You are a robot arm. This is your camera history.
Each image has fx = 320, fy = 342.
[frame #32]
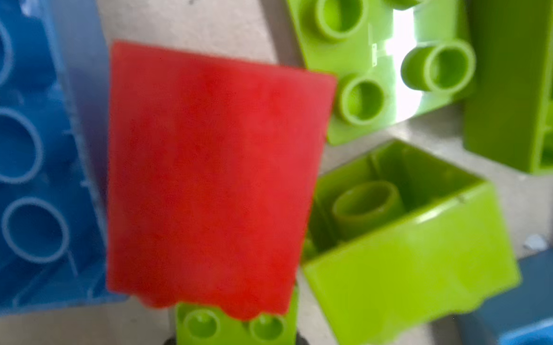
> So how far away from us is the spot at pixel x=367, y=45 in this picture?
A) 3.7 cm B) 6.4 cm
B)
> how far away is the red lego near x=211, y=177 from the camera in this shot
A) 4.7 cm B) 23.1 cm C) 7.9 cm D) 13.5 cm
A)
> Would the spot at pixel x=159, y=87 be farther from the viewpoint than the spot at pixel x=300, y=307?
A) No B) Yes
A)
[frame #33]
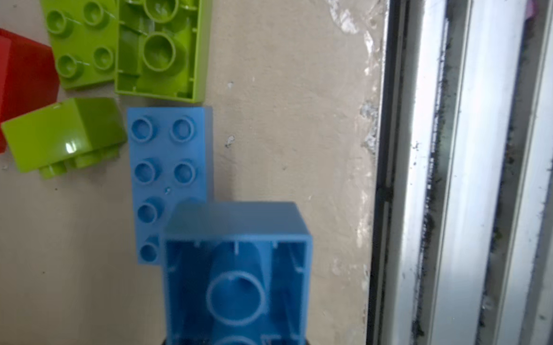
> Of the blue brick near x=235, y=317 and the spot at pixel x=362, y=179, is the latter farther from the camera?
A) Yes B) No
A)
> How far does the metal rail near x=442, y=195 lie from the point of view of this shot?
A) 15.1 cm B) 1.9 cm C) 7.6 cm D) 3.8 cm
A)
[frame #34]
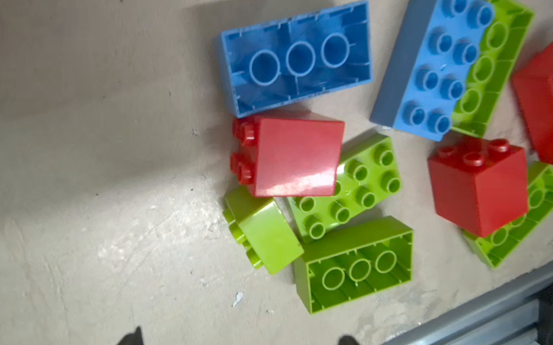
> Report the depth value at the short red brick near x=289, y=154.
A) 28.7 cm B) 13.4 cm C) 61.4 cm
B)
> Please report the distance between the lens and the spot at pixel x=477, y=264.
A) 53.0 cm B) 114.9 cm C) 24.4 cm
C)
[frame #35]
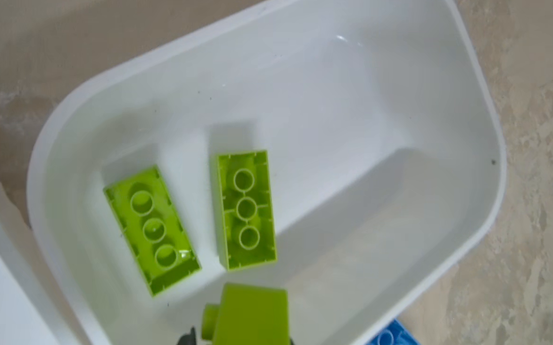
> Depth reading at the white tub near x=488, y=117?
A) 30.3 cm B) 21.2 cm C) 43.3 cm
B)
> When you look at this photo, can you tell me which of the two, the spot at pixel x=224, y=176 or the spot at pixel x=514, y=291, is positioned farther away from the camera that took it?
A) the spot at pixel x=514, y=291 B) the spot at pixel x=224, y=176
A)
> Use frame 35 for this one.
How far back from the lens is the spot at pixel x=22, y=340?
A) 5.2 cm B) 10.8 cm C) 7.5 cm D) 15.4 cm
D)
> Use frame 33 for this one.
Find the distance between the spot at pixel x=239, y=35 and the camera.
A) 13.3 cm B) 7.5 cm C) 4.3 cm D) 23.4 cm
A)
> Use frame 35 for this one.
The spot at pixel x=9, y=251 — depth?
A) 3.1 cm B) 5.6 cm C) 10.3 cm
C)
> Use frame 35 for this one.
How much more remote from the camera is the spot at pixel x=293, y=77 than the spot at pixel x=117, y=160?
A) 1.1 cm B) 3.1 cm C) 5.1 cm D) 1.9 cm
C)
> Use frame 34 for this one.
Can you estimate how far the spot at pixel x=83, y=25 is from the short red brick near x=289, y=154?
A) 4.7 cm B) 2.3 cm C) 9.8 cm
C)
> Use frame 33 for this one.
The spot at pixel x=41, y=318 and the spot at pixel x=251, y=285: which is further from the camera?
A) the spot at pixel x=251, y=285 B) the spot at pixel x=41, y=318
B)
